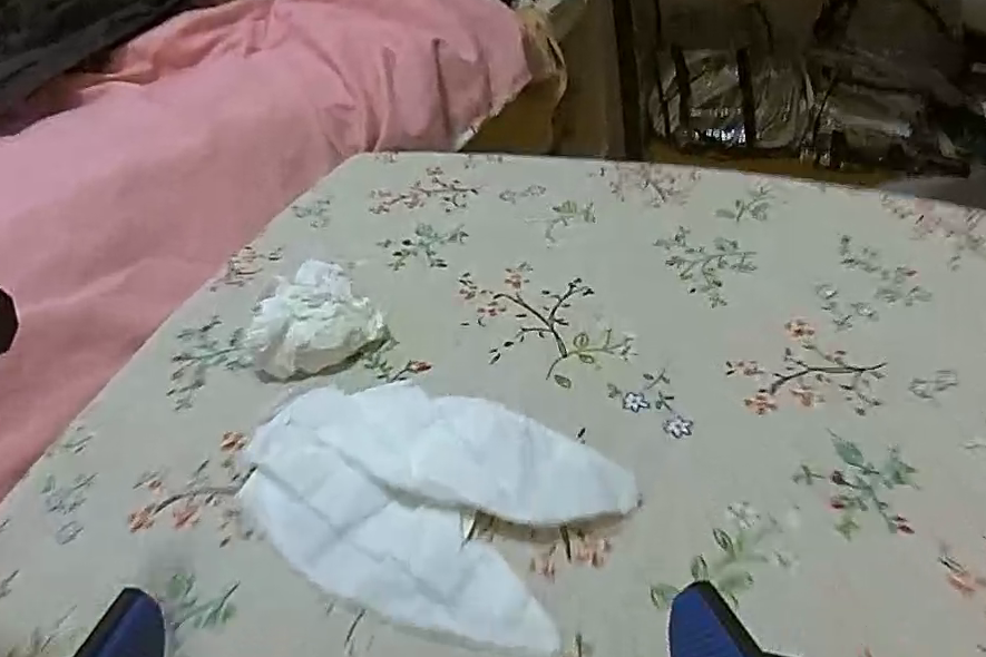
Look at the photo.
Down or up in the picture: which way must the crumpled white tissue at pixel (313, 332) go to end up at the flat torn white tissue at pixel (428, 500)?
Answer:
Down
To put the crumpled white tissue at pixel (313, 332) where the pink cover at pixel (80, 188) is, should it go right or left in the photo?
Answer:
Left
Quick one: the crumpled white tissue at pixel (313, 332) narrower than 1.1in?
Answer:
No
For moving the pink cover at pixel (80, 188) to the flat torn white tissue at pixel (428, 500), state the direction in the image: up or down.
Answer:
Down
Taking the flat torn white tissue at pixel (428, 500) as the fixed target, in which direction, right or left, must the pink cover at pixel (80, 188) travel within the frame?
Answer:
Right
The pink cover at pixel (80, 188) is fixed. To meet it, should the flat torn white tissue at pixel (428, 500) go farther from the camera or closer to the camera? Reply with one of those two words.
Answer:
Farther
